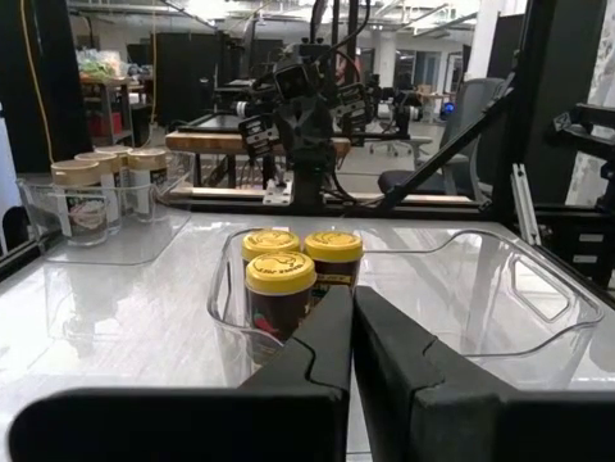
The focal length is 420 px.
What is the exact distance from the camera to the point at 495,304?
473 mm

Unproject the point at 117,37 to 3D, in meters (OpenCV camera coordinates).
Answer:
(-2.072, -2.101, 4.555)

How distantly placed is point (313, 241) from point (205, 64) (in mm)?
4912

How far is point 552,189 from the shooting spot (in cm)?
277.6

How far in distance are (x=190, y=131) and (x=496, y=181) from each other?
141.6 cm

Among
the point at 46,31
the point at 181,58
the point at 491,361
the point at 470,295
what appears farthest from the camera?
the point at 181,58

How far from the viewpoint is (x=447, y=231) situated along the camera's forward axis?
0.705 metres

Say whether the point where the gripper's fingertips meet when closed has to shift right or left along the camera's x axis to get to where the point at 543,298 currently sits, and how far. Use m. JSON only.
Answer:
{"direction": "right", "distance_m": 0.274}

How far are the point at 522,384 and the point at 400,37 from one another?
4384 mm

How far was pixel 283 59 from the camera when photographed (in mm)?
584

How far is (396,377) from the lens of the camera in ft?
0.216

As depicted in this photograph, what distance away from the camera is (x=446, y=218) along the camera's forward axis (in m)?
0.758

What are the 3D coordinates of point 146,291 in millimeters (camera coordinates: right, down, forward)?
(-184, 70, 478)

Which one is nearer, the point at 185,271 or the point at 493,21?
the point at 185,271

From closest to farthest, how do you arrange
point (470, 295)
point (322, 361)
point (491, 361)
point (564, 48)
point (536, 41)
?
point (322, 361) → point (491, 361) → point (470, 295) → point (536, 41) → point (564, 48)

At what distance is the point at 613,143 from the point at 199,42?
4.724 meters

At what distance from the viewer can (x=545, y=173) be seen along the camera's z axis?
273.8 cm

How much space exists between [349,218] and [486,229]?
240 millimetres

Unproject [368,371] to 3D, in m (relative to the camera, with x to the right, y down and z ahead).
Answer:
(0.012, 0.028, 0.082)

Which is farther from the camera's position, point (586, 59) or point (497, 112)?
point (586, 59)

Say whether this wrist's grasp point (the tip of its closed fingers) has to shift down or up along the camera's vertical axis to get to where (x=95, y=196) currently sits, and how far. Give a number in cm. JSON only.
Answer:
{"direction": "up", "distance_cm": 6.7}

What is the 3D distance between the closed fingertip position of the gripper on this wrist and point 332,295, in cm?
1.4

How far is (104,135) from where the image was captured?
4260 millimetres

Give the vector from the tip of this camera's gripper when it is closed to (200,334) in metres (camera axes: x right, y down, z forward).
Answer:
(-0.116, 0.080, 0.295)

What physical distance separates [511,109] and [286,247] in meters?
0.555

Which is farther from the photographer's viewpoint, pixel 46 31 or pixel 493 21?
pixel 493 21

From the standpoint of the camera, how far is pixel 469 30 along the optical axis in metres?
4.090
